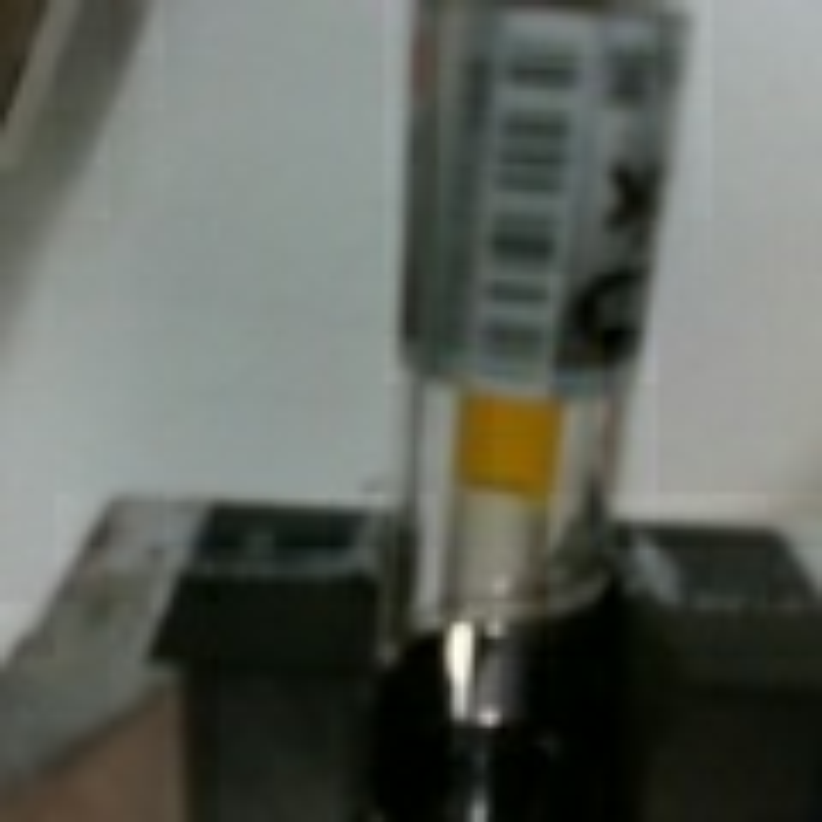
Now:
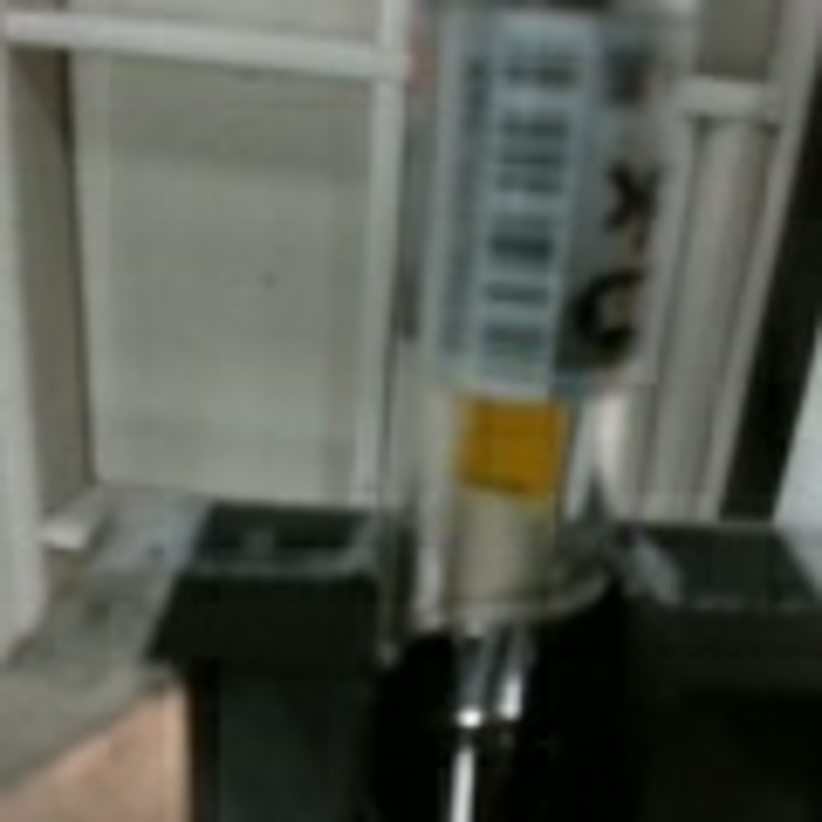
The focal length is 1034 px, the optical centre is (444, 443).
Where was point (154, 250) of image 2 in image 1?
out of view
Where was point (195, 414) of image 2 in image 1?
out of view
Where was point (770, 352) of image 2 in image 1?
out of view
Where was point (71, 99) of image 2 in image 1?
out of view
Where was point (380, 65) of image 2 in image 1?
out of view
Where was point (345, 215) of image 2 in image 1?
out of view
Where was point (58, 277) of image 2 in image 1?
out of view
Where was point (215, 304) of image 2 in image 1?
out of view
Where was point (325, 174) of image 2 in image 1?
out of view
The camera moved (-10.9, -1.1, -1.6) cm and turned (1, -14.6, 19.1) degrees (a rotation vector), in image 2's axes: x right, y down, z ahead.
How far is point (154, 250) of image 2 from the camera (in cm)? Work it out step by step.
Same point in image 1: out of view, so can't triangulate
Depth by eye ≈ 17.3 cm
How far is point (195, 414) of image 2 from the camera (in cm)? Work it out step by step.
Same point in image 1: out of view, so can't triangulate
Depth by eye ≈ 18.4 cm
